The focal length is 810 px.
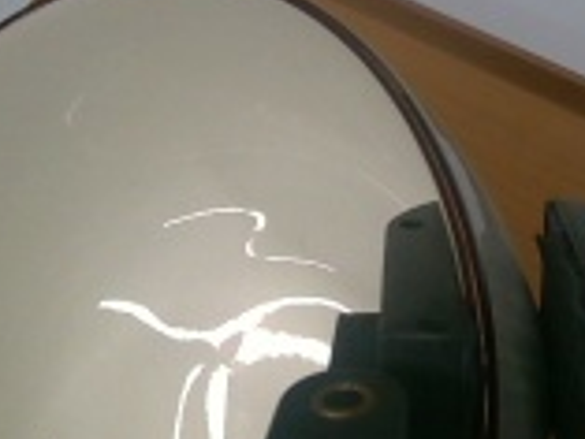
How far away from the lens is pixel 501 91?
0.853 feet

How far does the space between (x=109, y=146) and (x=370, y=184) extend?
50 mm

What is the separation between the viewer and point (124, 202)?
161 millimetres

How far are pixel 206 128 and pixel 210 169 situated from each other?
10 millimetres

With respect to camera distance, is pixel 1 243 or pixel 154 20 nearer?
pixel 154 20

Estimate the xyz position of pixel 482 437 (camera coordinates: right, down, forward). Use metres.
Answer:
(0.017, 0.020, 0.072)

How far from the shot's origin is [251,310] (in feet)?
0.526

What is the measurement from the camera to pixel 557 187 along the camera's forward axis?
0.243 metres

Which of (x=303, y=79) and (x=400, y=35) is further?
(x=400, y=35)

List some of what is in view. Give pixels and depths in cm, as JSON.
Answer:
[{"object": "bowl", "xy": [68, 370], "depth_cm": 17.5}]

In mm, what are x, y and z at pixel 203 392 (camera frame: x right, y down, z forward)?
(-17, 35, 168)

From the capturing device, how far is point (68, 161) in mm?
156

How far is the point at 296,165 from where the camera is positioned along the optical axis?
0.450 feet

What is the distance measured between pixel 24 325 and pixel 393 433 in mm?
126

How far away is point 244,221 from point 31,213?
0.136 feet

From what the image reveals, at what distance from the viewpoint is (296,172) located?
13.9 centimetres

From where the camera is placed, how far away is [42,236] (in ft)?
0.548

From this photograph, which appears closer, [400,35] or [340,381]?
[340,381]
